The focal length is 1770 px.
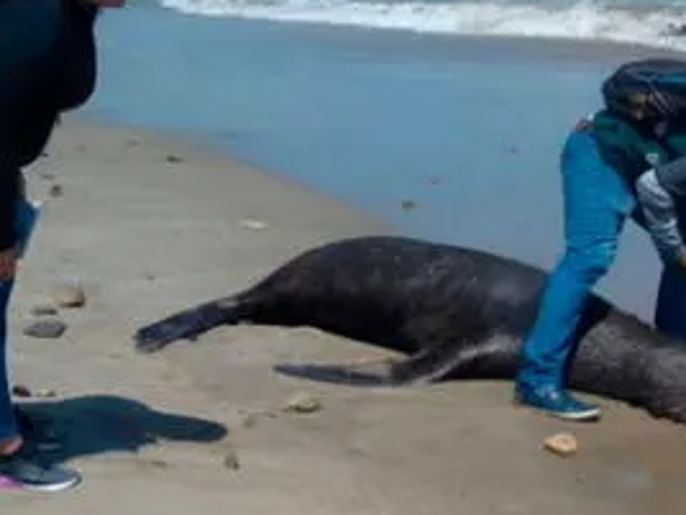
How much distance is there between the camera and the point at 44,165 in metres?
11.2

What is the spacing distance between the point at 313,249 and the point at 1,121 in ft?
11.1

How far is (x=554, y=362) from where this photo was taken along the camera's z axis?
6.41 metres

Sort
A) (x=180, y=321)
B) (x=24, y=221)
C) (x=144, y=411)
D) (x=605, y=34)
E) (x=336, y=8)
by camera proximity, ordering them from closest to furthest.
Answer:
1. (x=24, y=221)
2. (x=144, y=411)
3. (x=180, y=321)
4. (x=605, y=34)
5. (x=336, y=8)

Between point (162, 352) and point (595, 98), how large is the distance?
710 centimetres

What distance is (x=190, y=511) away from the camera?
4986 mm

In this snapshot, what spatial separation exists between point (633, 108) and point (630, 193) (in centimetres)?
35

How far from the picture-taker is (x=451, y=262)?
24.3ft

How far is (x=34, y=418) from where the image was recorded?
5.82m

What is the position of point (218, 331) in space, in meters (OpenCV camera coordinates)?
(-0.51, 0.31, 7.32)

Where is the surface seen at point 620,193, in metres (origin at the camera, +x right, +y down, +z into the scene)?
(1.00, -0.23, 6.39)

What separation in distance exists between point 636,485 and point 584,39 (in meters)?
14.2

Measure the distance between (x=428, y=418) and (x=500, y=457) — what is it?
0.51 meters

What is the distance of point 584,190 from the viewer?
6.41 meters

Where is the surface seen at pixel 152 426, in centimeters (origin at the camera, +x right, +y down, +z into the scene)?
(-64, 57, 590)

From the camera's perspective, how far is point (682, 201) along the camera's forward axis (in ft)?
20.8

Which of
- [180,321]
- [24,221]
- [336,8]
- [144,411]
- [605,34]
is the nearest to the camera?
[24,221]

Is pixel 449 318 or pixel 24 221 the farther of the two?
pixel 449 318

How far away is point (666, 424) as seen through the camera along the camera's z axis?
621 cm

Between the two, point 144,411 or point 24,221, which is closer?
point 24,221

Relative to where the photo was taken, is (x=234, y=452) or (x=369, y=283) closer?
(x=234, y=452)

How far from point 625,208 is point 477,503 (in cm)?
161

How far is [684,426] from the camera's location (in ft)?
20.1
